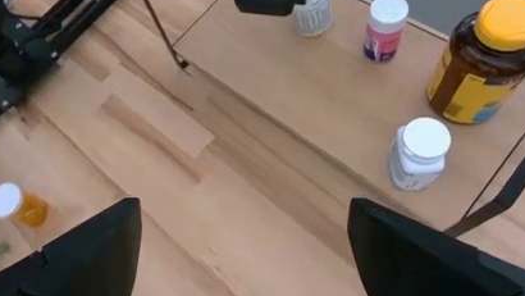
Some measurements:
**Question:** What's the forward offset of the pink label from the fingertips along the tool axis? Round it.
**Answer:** About 15 inches.

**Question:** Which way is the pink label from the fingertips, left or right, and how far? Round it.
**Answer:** Right: 7 inches.

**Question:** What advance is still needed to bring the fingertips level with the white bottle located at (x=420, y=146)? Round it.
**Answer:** About 10 inches.

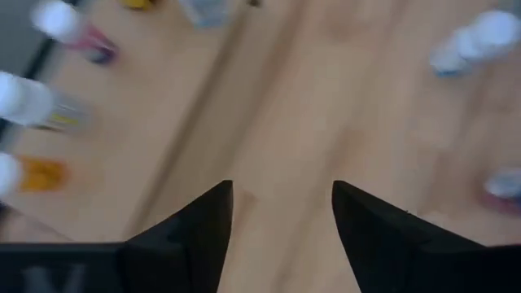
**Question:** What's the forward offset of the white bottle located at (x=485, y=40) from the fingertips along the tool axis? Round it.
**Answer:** About 8 inches.

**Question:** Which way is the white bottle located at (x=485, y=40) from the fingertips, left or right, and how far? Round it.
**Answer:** Right: 9 inches.

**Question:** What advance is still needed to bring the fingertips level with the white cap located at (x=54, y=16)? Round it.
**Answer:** About 8 inches.

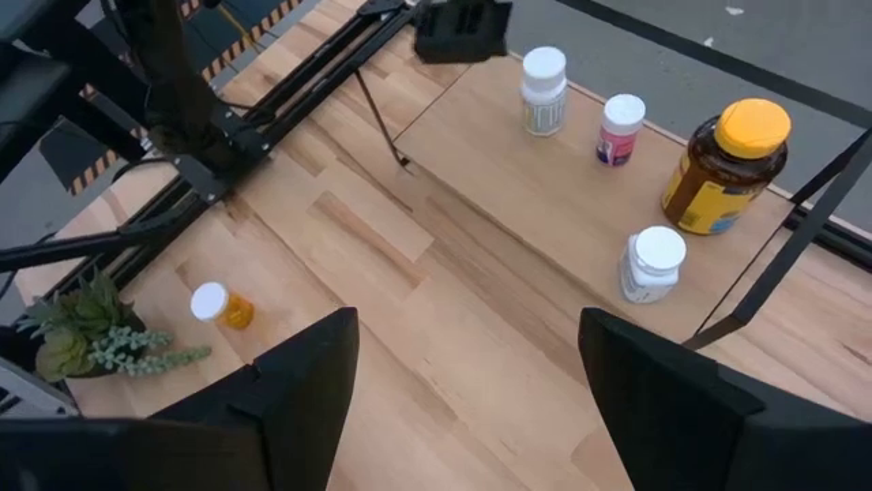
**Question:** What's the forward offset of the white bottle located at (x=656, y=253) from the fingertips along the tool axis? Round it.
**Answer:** About 10 inches.

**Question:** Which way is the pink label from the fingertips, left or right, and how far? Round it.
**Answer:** Right: 7 inches.

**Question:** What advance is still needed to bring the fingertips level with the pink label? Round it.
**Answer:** About 15 inches.

